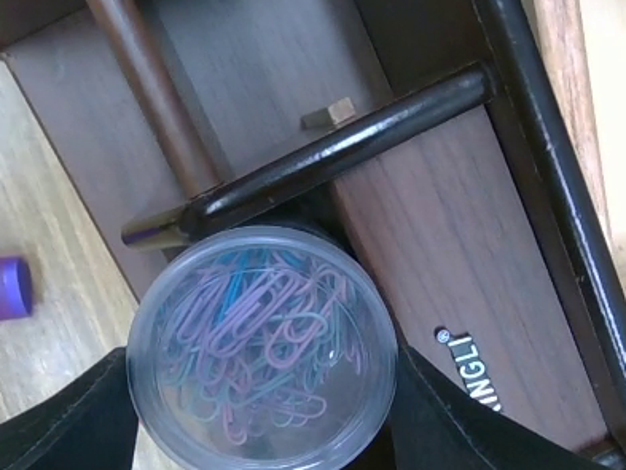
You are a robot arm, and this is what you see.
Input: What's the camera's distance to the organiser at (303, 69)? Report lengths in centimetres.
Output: Approx. 17.6 cm.
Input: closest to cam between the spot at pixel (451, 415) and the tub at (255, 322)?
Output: The spot at pixel (451, 415).
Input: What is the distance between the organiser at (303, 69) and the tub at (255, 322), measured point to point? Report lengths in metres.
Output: Approx. 0.076 m.
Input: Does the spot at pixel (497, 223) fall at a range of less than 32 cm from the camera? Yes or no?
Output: Yes.
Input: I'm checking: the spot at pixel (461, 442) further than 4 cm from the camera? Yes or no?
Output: Yes.
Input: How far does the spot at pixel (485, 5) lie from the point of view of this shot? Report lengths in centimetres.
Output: Approx. 12.9 cm.
